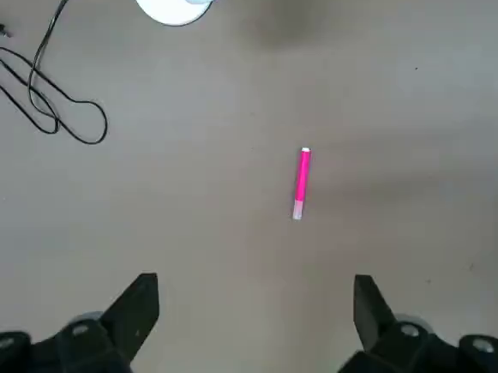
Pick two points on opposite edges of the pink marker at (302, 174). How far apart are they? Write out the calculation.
Physical span ~ 13.2 cm
Endpoints: (296, 219), (306, 147)
Apparent span = sqrt((306 - 296)**2 + (219 - 147)**2) = 73 px
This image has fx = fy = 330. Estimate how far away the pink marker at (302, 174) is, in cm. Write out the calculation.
Depth = focal length * physical span / apparent span = 330 * 13.2 / 73 = 59.7 cm
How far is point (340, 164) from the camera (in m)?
0.606
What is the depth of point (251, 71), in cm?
58.0
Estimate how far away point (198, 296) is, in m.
0.644
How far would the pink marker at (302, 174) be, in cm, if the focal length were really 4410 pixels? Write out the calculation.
Depth = focal length * physical span / apparent span = 4410 * 13.2 / 73 = 797.4 cm
